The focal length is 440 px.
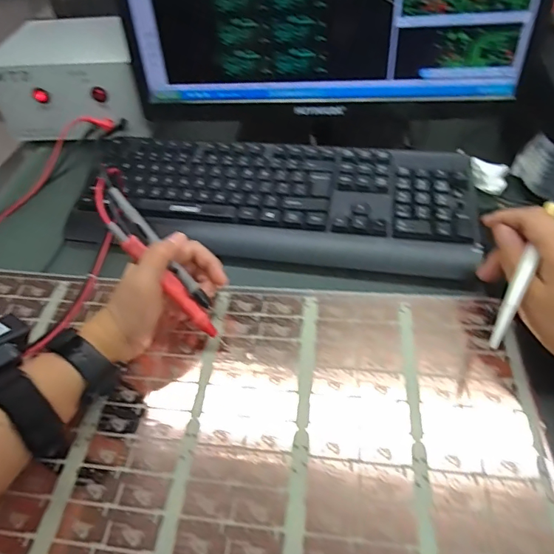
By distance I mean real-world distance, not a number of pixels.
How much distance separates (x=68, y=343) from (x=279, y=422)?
0.172m

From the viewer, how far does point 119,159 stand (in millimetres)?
521

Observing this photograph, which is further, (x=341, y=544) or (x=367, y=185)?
(x=367, y=185)

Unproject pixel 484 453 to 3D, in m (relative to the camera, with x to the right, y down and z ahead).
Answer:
(0.147, 0.124, 0.333)

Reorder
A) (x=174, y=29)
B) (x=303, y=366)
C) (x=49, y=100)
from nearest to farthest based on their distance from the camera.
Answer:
(x=303, y=366)
(x=49, y=100)
(x=174, y=29)

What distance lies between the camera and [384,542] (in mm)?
305

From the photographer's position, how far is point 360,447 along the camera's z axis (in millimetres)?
340

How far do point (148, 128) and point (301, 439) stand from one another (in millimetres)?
454

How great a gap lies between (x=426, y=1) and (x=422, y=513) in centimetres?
44.5

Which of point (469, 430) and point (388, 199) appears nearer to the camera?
point (469, 430)

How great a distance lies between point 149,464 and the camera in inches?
13.42

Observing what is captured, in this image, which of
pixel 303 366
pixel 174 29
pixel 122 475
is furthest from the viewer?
pixel 174 29

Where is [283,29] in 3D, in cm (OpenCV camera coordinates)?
(0.7, -26.7, 45.9)

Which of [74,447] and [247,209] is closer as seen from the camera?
[74,447]

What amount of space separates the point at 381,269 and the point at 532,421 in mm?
173

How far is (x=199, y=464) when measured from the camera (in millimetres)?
339

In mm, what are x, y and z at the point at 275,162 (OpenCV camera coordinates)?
(-2, -133, 502)

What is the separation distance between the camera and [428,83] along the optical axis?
47.1 cm

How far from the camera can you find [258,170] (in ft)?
1.628

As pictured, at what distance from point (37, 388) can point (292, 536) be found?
0.655 ft

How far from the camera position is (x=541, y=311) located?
1.076 ft

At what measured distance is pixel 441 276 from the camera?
434mm

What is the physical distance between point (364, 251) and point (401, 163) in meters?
0.120
